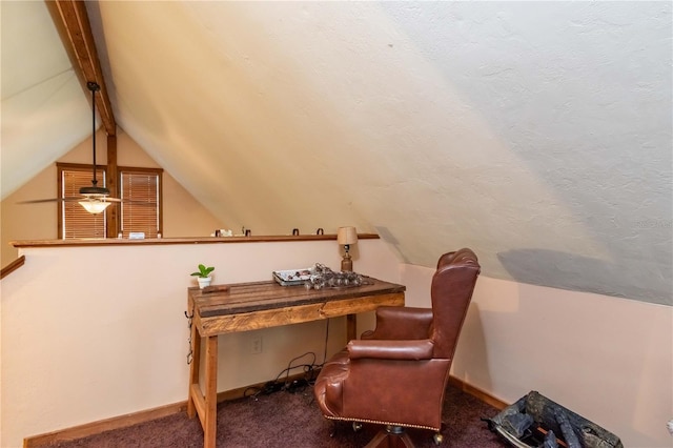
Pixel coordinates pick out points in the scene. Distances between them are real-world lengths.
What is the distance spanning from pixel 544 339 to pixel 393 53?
73.3 inches

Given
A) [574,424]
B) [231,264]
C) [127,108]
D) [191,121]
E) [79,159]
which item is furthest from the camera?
[79,159]

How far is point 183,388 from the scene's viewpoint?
2.21 meters

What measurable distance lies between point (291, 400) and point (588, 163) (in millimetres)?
2197

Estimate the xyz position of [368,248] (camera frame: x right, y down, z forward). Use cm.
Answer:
(27, 21, 290)

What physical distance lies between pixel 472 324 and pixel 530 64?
1.93 m

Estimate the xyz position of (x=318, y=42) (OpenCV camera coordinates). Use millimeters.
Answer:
(-85, -833, 1563)

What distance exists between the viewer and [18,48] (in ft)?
8.01

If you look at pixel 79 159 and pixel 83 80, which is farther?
pixel 79 159

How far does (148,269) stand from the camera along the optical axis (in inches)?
82.4

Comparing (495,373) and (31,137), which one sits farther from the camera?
(31,137)

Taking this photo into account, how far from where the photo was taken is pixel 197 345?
213cm

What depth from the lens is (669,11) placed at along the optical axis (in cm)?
84

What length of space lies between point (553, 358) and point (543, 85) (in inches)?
64.9

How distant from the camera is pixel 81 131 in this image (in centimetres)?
504

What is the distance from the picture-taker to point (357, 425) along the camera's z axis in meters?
1.93

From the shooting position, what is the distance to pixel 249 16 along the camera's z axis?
1679 millimetres

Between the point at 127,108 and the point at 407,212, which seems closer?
the point at 407,212

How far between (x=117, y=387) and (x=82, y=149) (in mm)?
4901

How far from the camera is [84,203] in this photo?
3.37 metres

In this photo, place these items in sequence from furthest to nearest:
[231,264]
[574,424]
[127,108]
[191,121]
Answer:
[127,108] > [191,121] > [231,264] > [574,424]

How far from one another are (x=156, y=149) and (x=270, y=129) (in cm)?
361

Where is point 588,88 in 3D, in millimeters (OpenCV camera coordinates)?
(792, -425, 1070)
